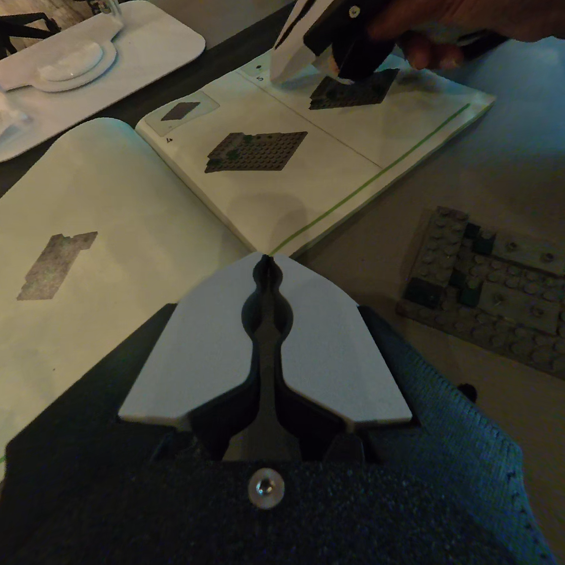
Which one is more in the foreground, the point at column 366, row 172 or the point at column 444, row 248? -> the point at column 444, row 248
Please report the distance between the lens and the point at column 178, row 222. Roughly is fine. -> 0.17 meters
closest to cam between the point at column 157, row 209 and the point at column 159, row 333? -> the point at column 159, row 333
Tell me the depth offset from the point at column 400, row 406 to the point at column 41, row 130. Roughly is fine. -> 0.18 meters
